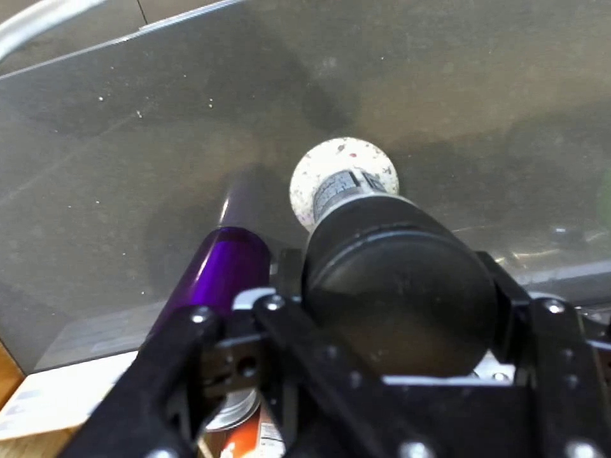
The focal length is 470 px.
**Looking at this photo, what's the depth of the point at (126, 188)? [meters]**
0.404

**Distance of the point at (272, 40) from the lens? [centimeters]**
34.6

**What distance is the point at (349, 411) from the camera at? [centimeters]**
7.8

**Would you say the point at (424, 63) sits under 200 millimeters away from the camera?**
no

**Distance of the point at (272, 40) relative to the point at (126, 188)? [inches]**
7.0

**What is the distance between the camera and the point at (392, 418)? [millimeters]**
75

